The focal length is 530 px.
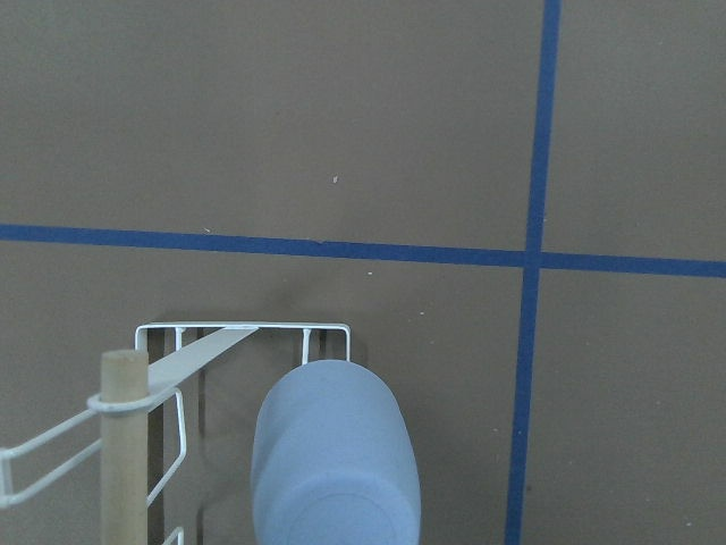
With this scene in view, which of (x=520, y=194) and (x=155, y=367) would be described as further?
(x=520, y=194)

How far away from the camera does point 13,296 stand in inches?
13.30

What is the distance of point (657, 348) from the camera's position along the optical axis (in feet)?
1.080

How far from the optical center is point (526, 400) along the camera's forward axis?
1.090ft

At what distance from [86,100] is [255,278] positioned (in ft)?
0.509

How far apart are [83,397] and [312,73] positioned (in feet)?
0.831

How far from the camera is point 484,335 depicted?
1.087 feet

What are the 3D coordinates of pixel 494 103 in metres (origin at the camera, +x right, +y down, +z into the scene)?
(0.081, -0.106, 0.326)

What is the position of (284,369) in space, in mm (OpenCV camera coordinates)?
(-50, 60, 334)

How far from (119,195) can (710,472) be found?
41.3 centimetres

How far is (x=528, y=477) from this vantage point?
334mm

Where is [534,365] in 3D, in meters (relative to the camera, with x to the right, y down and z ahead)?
(0.108, 0.057, 0.331)

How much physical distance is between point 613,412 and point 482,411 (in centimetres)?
8.2

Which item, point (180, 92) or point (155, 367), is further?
point (180, 92)

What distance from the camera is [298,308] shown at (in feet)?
1.094

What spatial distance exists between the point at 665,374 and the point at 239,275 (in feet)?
0.901

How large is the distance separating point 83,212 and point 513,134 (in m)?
0.275

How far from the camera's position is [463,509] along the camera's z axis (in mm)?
335

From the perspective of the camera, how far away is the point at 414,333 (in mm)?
332

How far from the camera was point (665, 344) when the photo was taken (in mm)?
329
